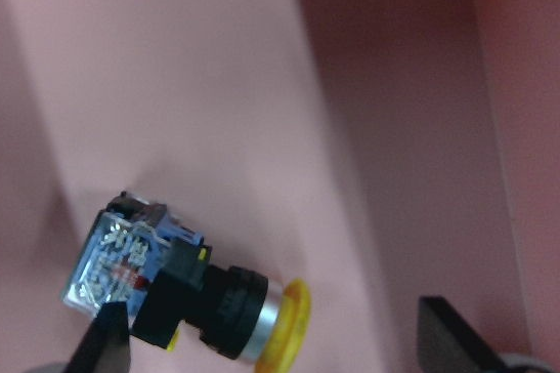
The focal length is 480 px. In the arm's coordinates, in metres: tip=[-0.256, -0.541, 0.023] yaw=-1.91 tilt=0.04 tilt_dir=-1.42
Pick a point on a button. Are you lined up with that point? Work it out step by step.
Button: at (191, 292)
Spot straight below the gripper: (269, 310)
Error right in the picture ≈ -0.026 m
Error up in the picture ≈ 0.010 m
Picture right, in the arm's axes = (cos(yaw), sin(yaw)) = (cos(-1.91), sin(-1.91)) = (-0.333, -0.943)
Picture up, in the arm's axes = (-sin(yaw), cos(yaw)) = (0.943, -0.333)
Move = error right * picture right + error up * picture up = -0.026 * (-0.333, -0.943) + 0.010 * (0.943, -0.333) = (0.018, 0.021) m
Target = tip + move = (-0.256, -0.541) + (0.018, 0.021) = (-0.238, -0.520) m
Distance to move = sqrt(0.018^2 + 0.021^2) = 0.028 m
Lined up (within 0.02 m)? 0.028 >= 0.02, so no
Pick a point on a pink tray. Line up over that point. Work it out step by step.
Pink tray: at (161, 66)
Spot straight below the gripper: (269, 310)
Error right in the picture ≈ -0.036 m
Error up in the picture ≈ 0.083 m
Picture right, in the arm's axes = (cos(yaw), sin(yaw)) = (cos(-1.91), sin(-1.91)) = (-0.333, -0.943)
Picture up, in the arm's axes = (-sin(yaw), cos(yaw)) = (0.943, -0.333)
Move = error right * picture right + error up * picture up = -0.036 * (-0.333, -0.943) + 0.083 * (0.943, -0.333) = (0.090, 0.006) m
Target = tip + move = (-0.256, -0.541) + (0.090, 0.006) = (-0.166, -0.535) m
Distance to move = sqrt(0.090^2 + 0.006^2) = 0.090 m
Lined up before the move (within 0.02 m)? 0.090 >= 0.02, so no
